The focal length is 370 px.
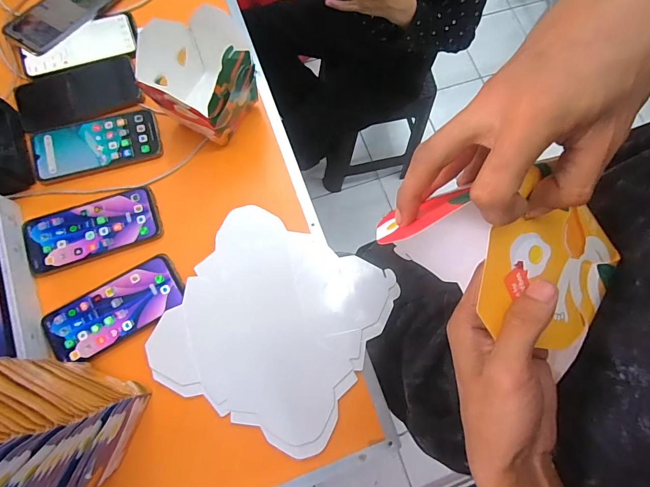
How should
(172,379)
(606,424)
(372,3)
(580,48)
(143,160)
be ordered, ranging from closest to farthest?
(580,48), (606,424), (172,379), (143,160), (372,3)

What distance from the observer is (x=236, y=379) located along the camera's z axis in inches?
18.24

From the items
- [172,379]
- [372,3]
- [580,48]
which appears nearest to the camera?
[580,48]

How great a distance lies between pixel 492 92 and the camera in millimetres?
176

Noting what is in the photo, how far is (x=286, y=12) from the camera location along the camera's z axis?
0.936 metres

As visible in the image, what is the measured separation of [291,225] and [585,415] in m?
0.378

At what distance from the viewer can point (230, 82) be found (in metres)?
0.445

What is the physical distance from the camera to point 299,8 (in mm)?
929

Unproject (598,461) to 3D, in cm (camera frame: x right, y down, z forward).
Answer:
(16.6, 13.2, 21.8)

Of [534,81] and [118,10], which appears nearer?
[534,81]

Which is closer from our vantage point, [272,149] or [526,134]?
[526,134]

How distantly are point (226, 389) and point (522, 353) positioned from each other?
37.3 cm

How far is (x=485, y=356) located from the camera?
21.2 centimetres

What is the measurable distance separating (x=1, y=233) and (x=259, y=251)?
32.0 centimetres

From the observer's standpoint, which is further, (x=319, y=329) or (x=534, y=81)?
(x=319, y=329)

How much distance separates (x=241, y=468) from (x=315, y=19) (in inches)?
39.91

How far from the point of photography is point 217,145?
53.2cm

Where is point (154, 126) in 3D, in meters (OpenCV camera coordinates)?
(-0.254, -0.174, 0.550)

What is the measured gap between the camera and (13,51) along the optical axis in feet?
1.827

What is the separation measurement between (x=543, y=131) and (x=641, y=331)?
0.129m

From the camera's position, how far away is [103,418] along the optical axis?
13.28 inches

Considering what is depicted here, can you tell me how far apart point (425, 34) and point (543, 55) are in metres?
0.621

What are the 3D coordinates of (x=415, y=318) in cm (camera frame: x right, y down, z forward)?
(10.7, 8.9, 42.7)
